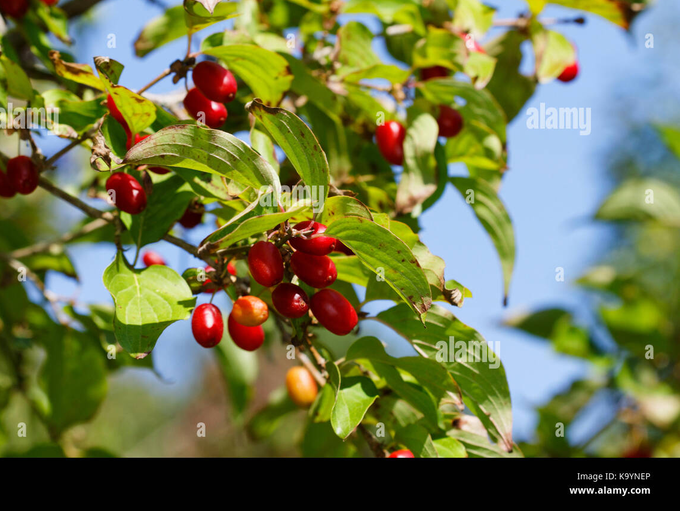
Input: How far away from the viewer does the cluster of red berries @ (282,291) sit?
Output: Approximately 310 millimeters.
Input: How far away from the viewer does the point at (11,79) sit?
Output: Approximately 360 millimeters.
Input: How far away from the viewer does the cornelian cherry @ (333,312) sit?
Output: Approximately 314 millimeters.
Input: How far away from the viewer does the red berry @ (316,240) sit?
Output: Approximately 298 millimeters.
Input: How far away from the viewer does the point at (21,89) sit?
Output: Approximately 362 millimeters.
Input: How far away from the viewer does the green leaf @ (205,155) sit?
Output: Approximately 302 millimeters.
